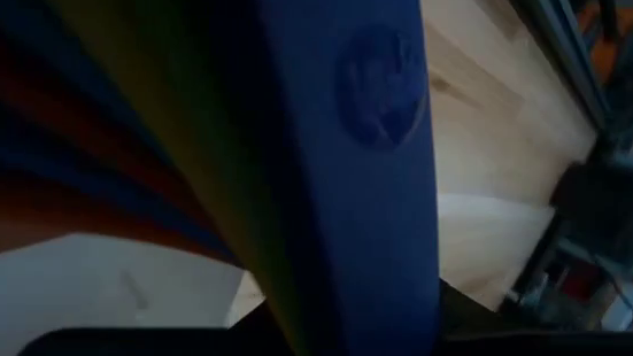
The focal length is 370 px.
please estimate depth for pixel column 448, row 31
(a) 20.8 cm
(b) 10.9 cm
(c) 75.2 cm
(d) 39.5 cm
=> (a) 20.8 cm
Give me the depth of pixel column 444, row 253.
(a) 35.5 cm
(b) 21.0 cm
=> (a) 35.5 cm
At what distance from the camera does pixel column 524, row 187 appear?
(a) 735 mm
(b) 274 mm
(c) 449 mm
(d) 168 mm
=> (c) 449 mm
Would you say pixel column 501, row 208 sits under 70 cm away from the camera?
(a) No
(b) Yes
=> (b) Yes
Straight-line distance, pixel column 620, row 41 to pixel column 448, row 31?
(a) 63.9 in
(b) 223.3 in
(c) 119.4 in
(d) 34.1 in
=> (c) 119.4 in
